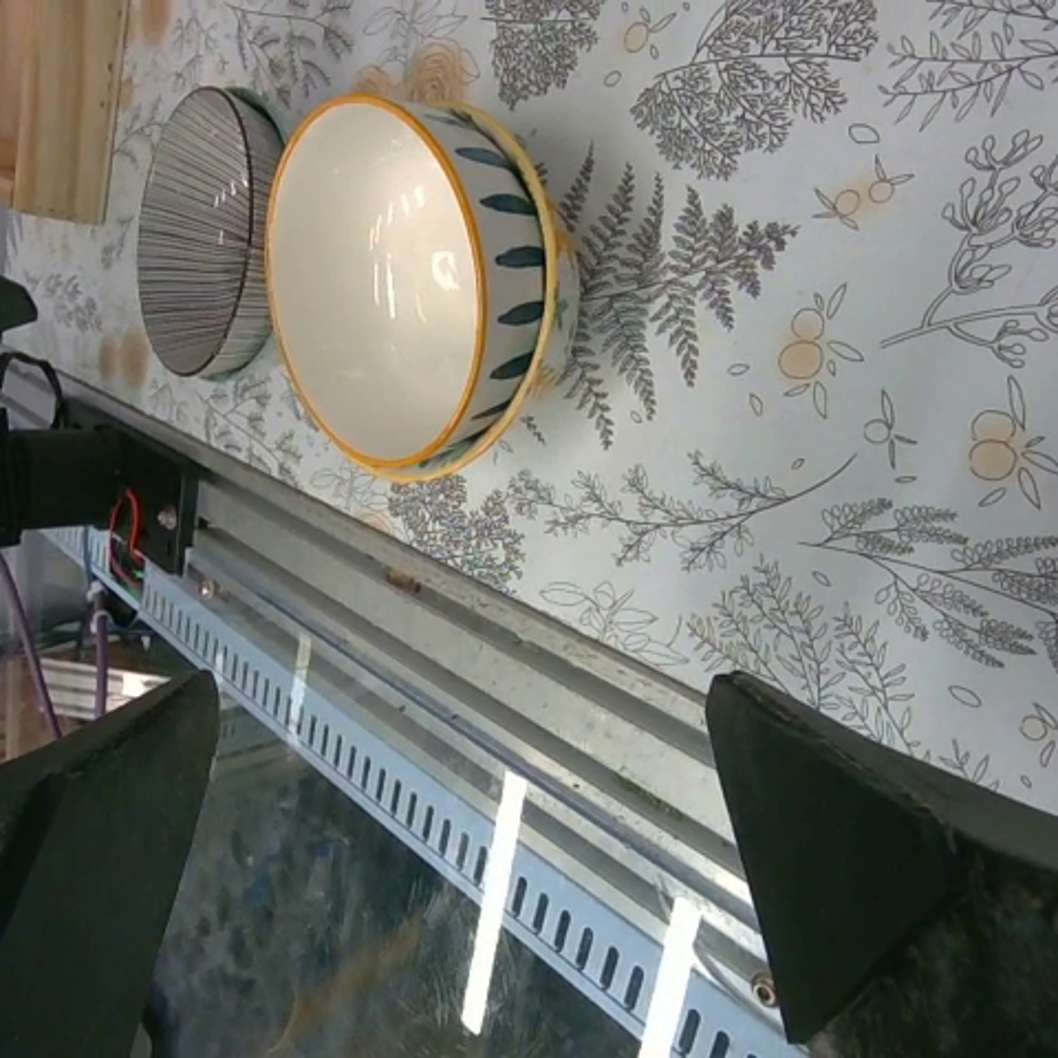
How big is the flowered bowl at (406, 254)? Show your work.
Physical size ≈ 10.3 cm
Edge pixels: (407, 104), (407, 466)
Size in pixels = 466 − 104 = 362 px
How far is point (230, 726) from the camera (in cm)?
11.7
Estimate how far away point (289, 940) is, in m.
0.47
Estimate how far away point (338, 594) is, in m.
0.41
